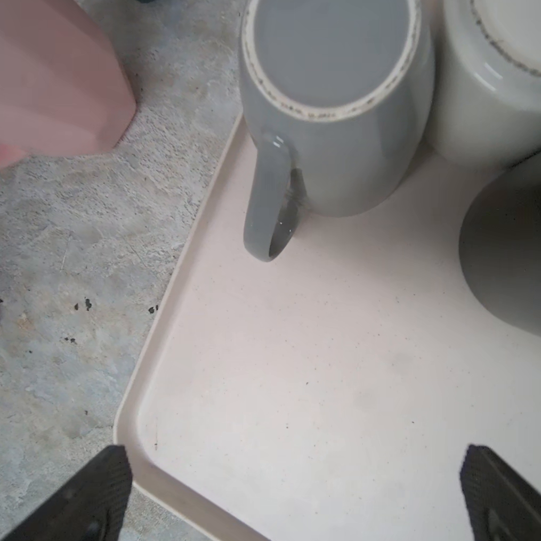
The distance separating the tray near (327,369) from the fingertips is 11cm.
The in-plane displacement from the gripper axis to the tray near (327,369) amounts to 2cm to the right and 6cm down.
